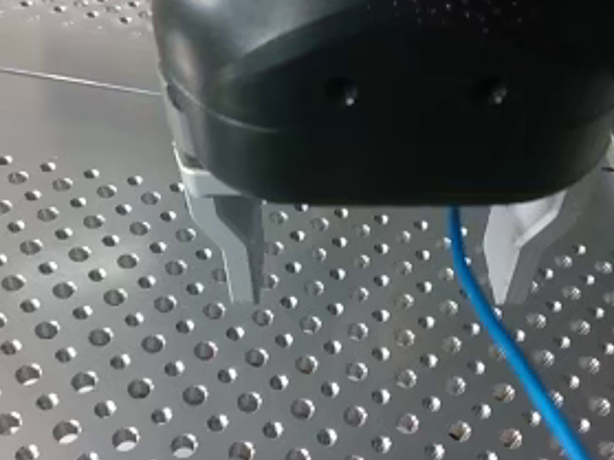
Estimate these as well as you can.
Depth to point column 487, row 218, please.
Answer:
Approx. 13.1 inches
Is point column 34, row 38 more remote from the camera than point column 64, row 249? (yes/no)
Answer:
Yes
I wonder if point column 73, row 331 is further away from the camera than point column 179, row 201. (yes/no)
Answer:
No
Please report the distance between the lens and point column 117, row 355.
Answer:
Approx. 10.0 inches
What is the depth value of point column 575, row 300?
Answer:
Approx. 12.0 inches
